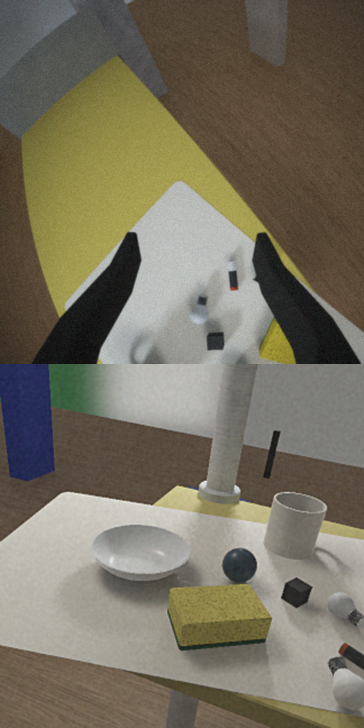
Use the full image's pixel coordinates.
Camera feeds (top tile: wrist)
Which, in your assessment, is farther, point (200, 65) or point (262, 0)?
point (200, 65)

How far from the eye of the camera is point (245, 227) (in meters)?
0.369

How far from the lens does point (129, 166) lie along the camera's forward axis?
490 millimetres

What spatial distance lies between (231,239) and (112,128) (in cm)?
40.8

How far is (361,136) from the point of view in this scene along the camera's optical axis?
111.3 cm

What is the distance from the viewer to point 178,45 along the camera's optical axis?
6.422ft

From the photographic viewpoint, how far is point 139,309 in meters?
0.365

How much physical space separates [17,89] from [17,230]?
66.46 inches

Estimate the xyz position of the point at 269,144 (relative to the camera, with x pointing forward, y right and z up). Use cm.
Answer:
(129.0, 54.9, 23.6)

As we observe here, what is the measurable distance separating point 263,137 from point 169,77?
3.318ft

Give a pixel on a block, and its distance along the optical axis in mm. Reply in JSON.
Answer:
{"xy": [215, 341], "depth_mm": 287}

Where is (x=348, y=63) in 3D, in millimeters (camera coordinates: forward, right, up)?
(1339, 1445, 1054)

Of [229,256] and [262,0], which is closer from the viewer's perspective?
[229,256]

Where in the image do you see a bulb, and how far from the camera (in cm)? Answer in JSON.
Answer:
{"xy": [199, 310], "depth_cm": 31.3}

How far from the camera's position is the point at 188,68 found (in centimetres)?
176.2

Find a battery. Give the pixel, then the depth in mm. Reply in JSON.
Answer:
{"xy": [232, 276], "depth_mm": 331}

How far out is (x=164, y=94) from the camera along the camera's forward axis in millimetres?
1712

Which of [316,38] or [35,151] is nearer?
[35,151]

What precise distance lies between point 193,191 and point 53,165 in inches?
17.50

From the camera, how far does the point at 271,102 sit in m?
1.400
